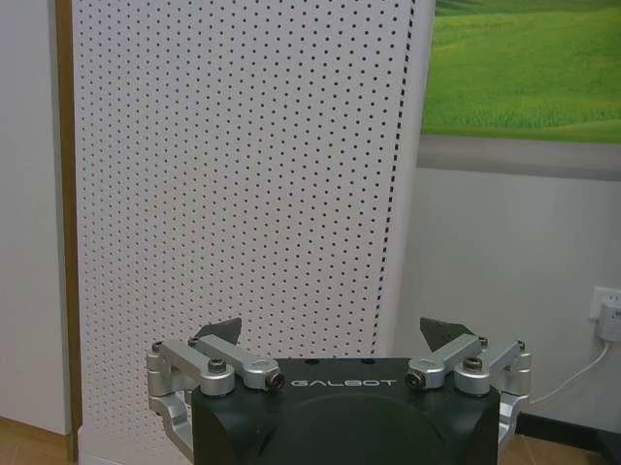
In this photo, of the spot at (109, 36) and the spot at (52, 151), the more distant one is the spot at (52, 151).
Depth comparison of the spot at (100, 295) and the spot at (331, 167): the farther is the spot at (100, 295).
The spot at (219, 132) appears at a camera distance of 46.9cm.
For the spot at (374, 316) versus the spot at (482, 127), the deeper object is the spot at (482, 127).
